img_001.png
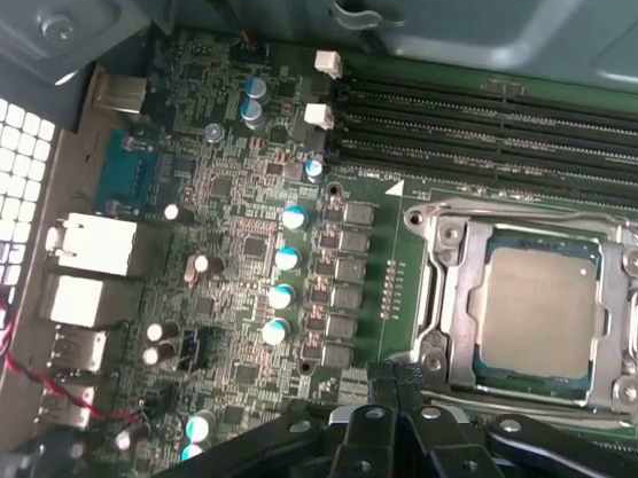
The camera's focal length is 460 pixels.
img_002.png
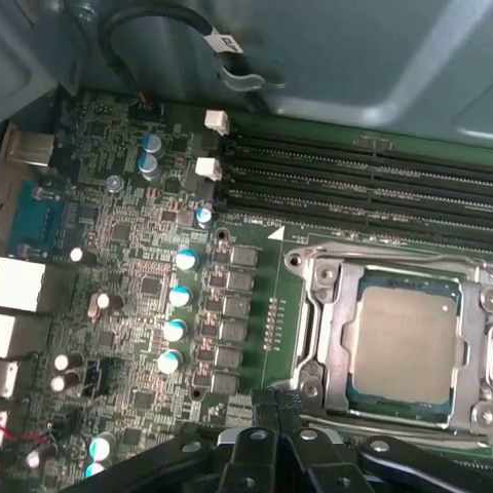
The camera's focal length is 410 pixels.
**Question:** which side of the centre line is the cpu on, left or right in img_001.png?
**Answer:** Right

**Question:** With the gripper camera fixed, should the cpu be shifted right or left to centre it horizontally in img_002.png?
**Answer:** Left

